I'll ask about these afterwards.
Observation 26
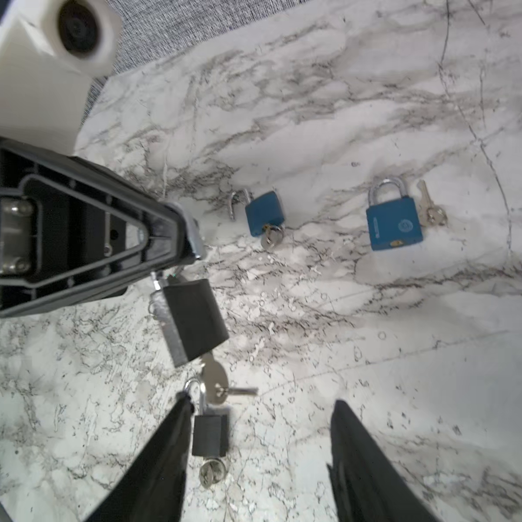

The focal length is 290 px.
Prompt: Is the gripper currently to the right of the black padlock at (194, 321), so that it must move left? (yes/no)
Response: yes

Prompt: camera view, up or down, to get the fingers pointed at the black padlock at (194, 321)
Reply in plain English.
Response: From the wrist cam's viewpoint, getting the tool on the black padlock at (194, 321) means going up.

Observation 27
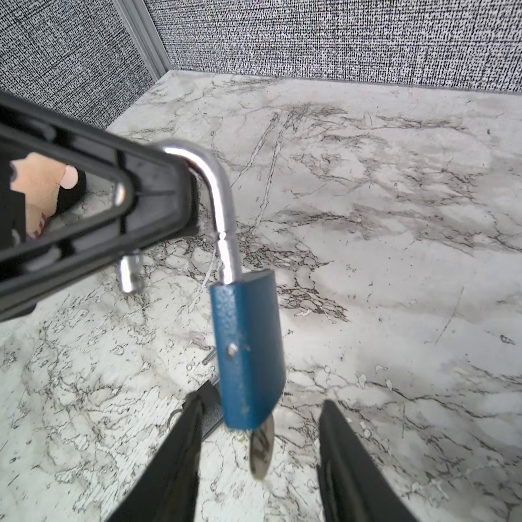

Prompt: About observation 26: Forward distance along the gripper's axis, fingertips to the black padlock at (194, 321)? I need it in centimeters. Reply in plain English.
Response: Projected onto the approach axis, the distance from the fingertips to the black padlock at (194, 321) comes to 3.0 centimetres.

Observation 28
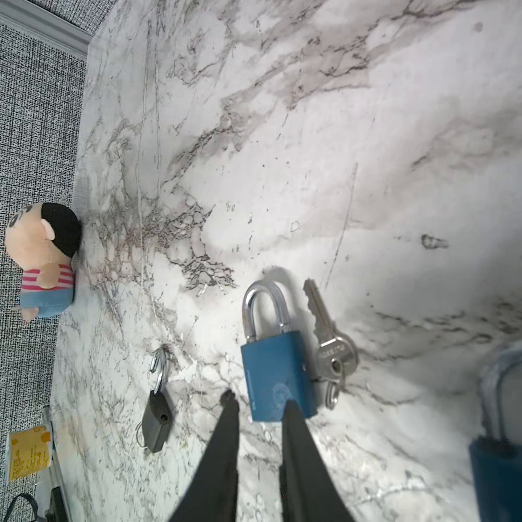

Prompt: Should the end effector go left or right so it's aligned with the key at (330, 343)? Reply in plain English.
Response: Relative to my fingers, the key at (330, 343) is on my right.

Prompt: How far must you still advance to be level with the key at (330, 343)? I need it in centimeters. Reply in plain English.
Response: Looking down the gripper's axis, the fingertips are behind the key at (330, 343) by 3.4 centimetres.

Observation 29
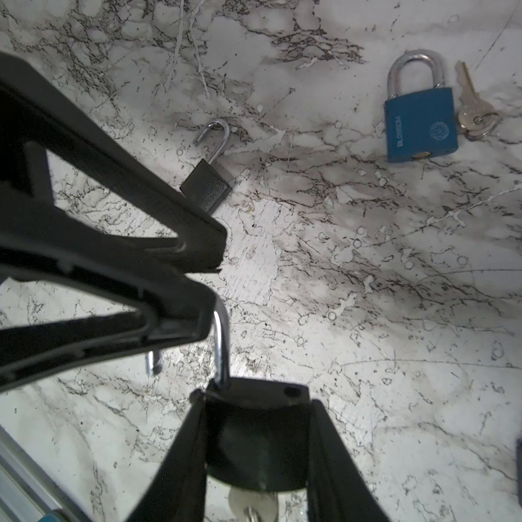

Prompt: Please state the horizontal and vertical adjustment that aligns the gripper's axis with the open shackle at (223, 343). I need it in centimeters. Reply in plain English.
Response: For a straight-on approach to the open shackle at (223, 343), shift the end effector 1.1 centimetres to the left and 2.3 centimetres up.

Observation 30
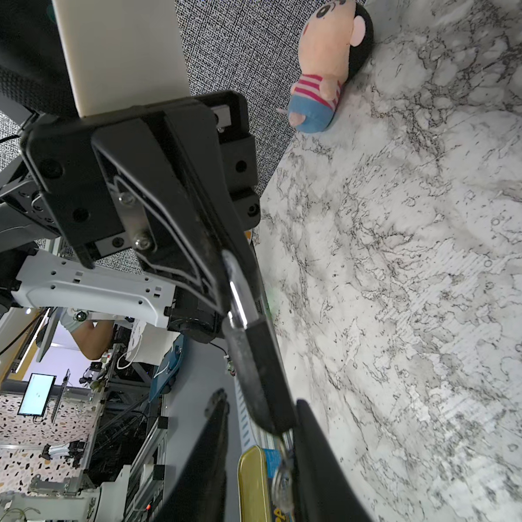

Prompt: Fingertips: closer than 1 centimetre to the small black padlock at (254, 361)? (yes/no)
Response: no

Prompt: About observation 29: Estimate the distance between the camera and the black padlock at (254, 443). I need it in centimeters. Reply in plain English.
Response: The depth of the black padlock at (254, 443) is 8.1 centimetres.

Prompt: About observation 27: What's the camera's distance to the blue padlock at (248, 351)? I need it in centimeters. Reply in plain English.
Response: By my estimate, the blue padlock at (248, 351) is 7.2 centimetres from the camera.

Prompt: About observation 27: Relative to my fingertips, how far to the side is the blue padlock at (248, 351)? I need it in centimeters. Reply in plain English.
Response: The horizontal offset in the image from the tool tip to the blue padlock at (248, 351) is 0.3 centimetres to the left.

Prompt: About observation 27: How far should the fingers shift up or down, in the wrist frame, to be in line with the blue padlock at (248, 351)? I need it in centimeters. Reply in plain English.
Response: The vertical component of the blue padlock at (248, 351)'s offset from the gripper axis, in the wrist image, is 3.4 centimetres up.

